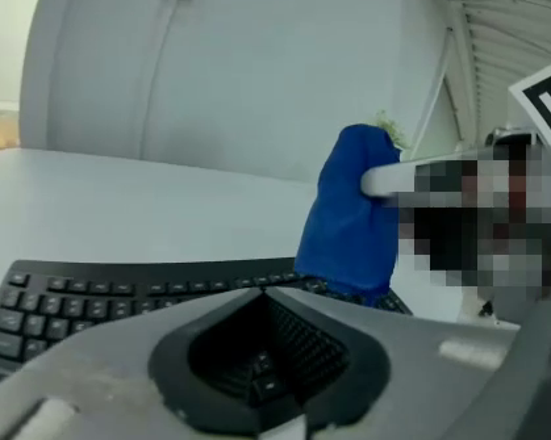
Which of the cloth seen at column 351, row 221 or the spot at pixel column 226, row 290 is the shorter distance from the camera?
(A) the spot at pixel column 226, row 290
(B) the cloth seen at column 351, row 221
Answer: B
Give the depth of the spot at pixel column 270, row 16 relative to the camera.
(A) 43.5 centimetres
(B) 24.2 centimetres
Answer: A
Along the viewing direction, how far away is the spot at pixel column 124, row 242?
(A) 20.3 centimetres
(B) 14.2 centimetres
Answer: A
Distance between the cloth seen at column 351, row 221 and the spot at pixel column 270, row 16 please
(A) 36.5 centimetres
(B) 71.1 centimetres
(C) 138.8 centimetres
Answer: B
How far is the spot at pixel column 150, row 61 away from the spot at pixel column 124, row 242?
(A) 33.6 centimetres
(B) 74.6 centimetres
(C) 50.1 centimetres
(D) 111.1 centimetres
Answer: C
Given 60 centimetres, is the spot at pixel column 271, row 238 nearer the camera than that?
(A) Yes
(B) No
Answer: A
